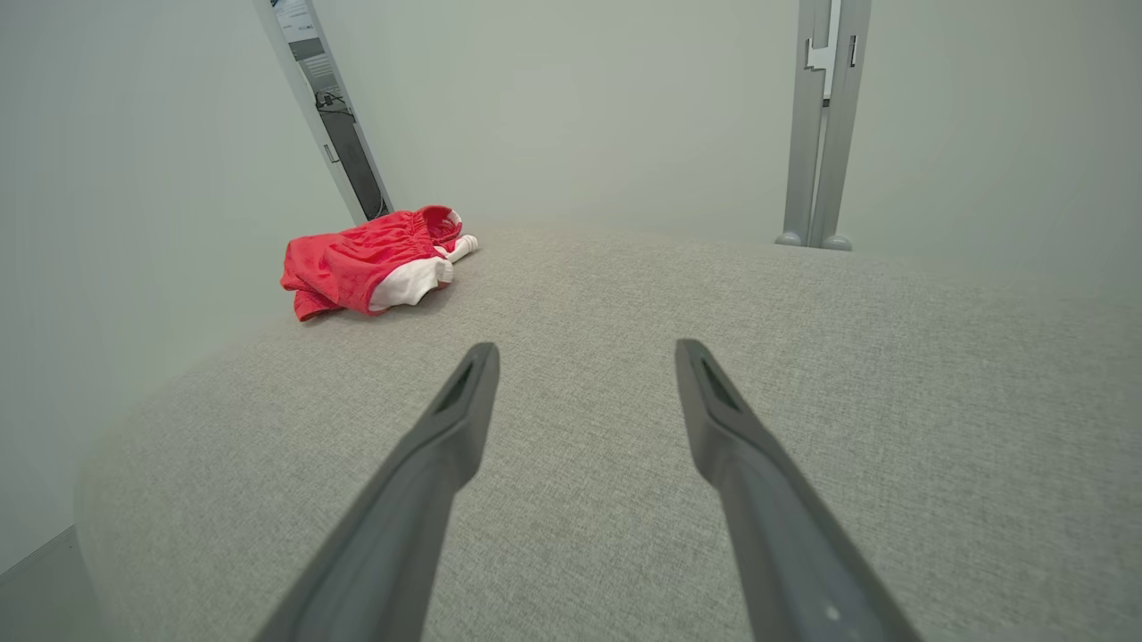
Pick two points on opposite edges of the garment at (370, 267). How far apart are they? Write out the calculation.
Physical size: about 18.9 cm
Edges: (289, 289), (476, 239)
Apparent size = sqrt((476 - 289)^2 + (289 - 239)^2) = 194 px
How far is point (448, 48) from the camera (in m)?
0.816
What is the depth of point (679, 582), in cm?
16.9
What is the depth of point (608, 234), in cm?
49.4
